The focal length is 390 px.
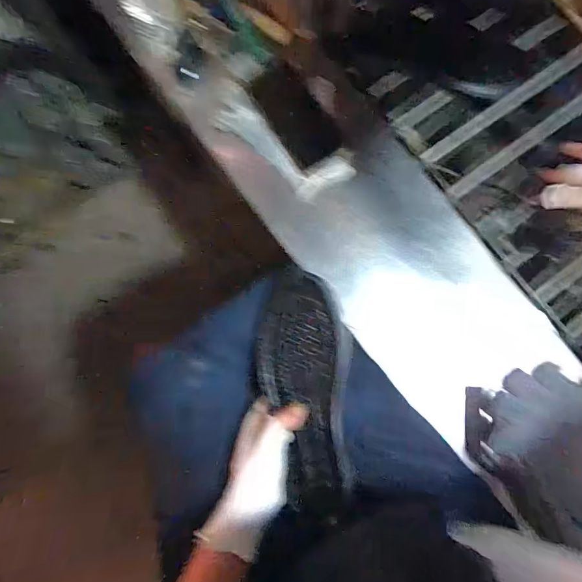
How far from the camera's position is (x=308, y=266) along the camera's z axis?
0.545m

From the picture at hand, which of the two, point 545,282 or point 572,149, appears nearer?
point 572,149

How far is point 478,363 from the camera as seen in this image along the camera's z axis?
1.698 ft

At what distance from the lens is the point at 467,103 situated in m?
0.573

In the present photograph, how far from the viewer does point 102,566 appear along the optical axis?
0.369 meters

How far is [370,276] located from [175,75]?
0.394 metres

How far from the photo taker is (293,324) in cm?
47.1

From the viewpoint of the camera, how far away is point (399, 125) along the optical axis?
0.572 metres

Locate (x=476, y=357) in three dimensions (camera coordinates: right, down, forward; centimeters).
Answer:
(26.0, 9.3, 51.9)

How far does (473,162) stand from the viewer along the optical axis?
1.814 ft

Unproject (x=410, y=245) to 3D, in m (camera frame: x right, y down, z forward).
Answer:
(0.173, -0.065, 0.545)

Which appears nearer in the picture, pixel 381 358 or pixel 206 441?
pixel 206 441

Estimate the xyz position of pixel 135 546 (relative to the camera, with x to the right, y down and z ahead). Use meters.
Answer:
(-0.150, 0.249, 0.394)

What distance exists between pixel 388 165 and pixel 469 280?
0.202 meters

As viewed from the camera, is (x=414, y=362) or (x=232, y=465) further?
(x=414, y=362)

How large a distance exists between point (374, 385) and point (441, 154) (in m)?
0.356

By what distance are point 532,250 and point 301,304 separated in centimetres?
34.6

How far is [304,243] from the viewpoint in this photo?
53.9cm

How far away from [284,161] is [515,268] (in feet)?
1.186

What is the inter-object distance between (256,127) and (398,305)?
1.046 ft

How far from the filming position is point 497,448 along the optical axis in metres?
0.468
